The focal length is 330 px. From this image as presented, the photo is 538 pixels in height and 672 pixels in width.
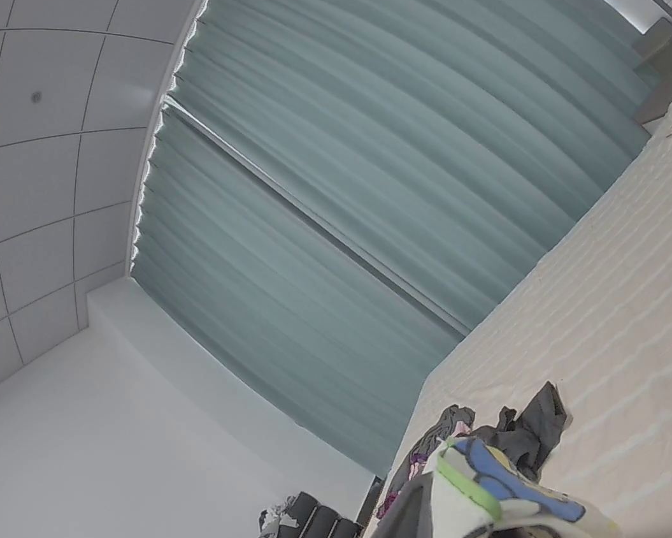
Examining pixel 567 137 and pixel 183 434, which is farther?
pixel 183 434

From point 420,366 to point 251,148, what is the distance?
163.9 centimetres

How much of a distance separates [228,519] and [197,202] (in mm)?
2240

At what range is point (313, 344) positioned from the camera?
222.9cm

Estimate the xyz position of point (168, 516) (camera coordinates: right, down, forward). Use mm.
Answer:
(-1308, 1637, 1934)

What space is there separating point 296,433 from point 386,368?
104.9cm

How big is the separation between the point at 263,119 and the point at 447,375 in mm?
1674

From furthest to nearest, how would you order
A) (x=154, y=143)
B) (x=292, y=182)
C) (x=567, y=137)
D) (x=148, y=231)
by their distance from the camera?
1. (x=148, y=231)
2. (x=154, y=143)
3. (x=292, y=182)
4. (x=567, y=137)

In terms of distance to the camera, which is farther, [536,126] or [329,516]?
[329,516]

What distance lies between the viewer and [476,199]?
146.2cm

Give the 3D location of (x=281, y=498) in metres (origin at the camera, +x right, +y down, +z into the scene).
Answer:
(-0.538, 1.764, 2.312)

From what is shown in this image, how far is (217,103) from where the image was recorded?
1.987 meters

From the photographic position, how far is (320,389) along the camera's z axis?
2346mm

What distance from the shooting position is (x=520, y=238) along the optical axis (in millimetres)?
1408

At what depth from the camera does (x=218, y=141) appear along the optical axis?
2.048 metres

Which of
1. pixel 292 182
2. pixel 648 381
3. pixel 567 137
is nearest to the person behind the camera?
pixel 648 381

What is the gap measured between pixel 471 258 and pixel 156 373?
7.967ft

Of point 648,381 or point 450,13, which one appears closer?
point 648,381

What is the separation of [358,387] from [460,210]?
1365 millimetres

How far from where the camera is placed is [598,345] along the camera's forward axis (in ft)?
1.526

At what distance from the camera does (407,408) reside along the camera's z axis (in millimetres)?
2071

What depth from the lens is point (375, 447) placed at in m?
2.328

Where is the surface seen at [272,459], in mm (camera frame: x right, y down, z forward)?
(-537, 1376, 2267)
